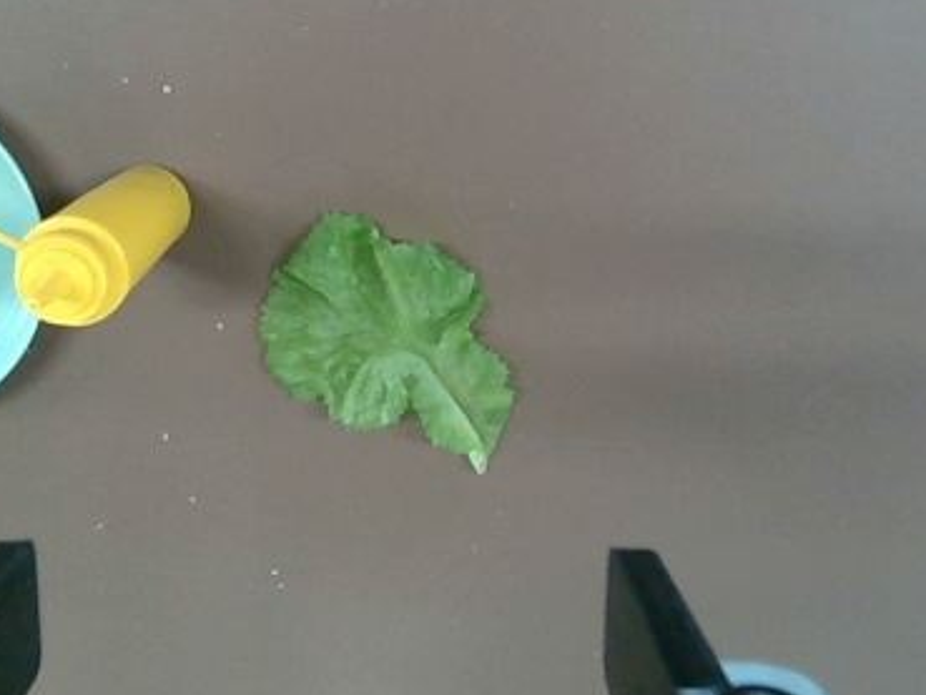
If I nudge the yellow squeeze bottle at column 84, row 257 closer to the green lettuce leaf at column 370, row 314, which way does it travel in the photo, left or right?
Right
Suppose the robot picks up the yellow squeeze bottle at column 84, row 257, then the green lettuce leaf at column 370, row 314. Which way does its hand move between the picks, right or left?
Right
